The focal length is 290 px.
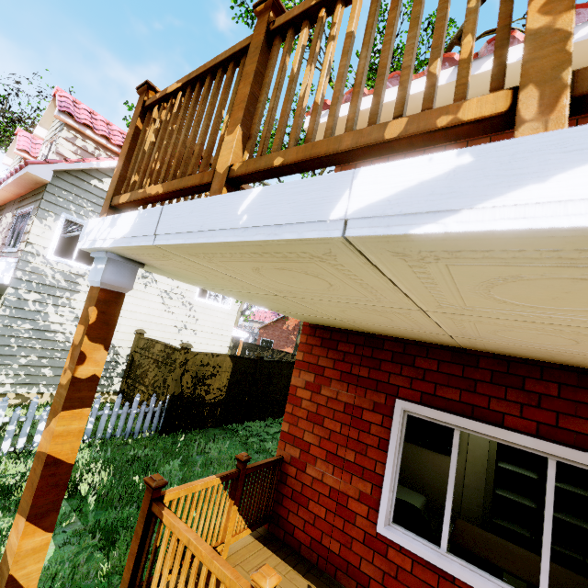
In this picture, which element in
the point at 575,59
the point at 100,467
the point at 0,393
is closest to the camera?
the point at 575,59

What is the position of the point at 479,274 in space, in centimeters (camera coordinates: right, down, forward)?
(54, -6, 86)

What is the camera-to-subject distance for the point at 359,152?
0.94 metres

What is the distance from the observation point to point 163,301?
36.4 feet

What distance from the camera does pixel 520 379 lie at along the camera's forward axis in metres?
2.83

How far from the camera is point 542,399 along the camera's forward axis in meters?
2.71

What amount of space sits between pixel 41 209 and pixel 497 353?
10.7 m

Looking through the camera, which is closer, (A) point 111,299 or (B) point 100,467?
(A) point 111,299

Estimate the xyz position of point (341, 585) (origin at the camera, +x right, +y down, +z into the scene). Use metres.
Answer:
(0.52, 3.22, 3.25)

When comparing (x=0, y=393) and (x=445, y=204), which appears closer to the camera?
(x=445, y=204)

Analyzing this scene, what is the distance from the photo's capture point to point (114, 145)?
380 inches

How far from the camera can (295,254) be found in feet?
3.49

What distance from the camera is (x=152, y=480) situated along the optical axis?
253 cm

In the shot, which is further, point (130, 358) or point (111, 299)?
point (130, 358)

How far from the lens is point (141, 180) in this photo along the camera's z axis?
188 centimetres

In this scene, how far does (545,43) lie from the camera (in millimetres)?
676

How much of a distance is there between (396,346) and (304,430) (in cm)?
168

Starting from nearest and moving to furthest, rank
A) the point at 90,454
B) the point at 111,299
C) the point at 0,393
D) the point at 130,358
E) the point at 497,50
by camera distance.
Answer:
the point at 497,50
the point at 111,299
the point at 90,454
the point at 0,393
the point at 130,358

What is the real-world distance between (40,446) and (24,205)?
1075 centimetres

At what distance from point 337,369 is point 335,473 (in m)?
1.23

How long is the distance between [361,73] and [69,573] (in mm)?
5654

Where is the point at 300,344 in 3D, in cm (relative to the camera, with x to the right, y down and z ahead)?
(10, 74, 434)

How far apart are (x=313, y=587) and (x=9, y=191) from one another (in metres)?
13.2
